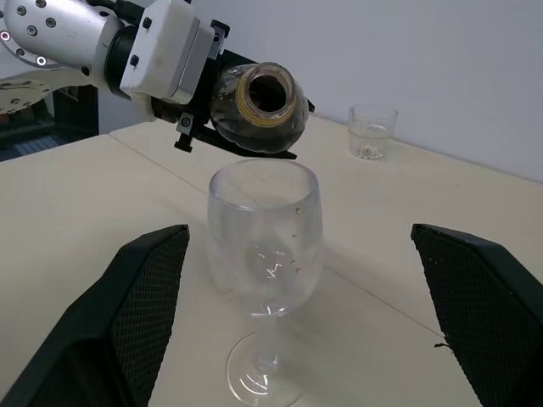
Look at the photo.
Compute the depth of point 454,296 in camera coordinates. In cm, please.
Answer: Its depth is about 8.2 cm.
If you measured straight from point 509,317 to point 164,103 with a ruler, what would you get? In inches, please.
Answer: approx 8.4 in
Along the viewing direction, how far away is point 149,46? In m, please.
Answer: 0.163 m from the camera.
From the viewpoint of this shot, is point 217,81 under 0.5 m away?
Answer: yep
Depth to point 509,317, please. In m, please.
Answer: 0.064 m, roughly.
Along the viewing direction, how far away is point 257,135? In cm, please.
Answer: Around 19.0 cm.
